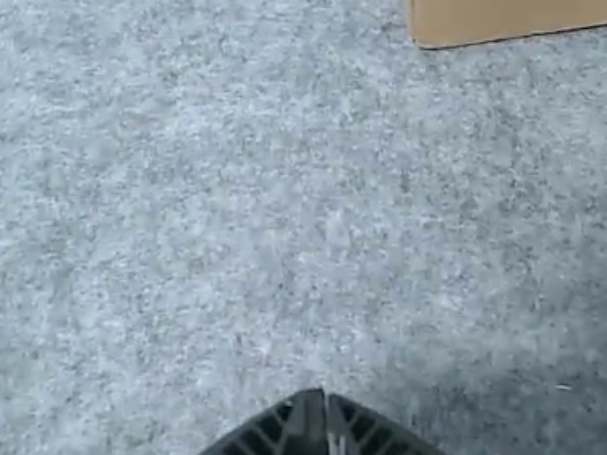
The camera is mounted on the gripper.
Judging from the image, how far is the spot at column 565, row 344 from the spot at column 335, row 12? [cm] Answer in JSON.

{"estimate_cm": 13.4}

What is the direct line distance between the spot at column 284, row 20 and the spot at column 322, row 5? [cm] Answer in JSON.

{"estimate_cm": 1.4}

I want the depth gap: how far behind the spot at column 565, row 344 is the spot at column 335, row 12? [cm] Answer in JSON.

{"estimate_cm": 7.1}

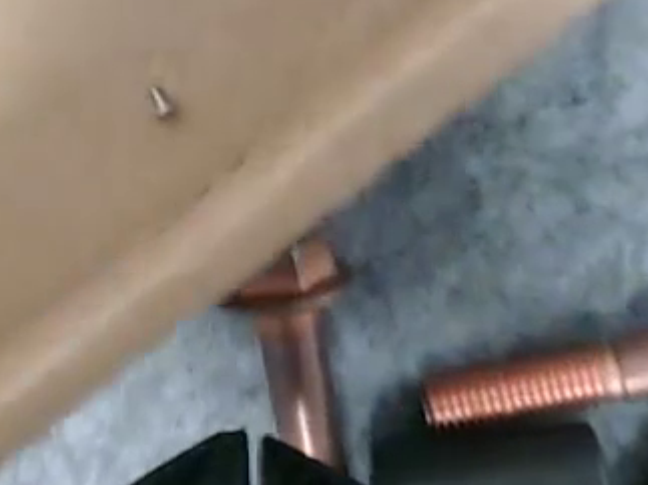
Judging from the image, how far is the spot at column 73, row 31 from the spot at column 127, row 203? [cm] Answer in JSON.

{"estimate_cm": 2.6}

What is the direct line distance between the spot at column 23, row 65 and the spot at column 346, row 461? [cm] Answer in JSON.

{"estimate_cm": 7.9}

